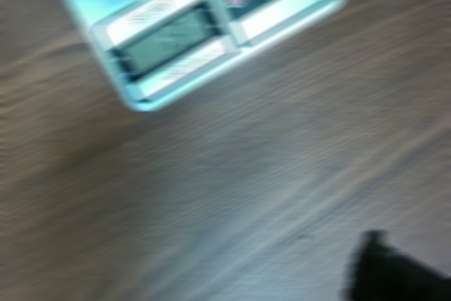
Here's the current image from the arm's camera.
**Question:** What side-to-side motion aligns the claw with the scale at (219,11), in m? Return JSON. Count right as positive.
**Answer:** {"right_m": 0.025}

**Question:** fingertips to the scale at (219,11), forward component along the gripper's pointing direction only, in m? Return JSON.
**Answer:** {"result_m": 0.168}

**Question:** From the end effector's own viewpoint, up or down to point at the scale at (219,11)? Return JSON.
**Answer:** {"result": "up"}

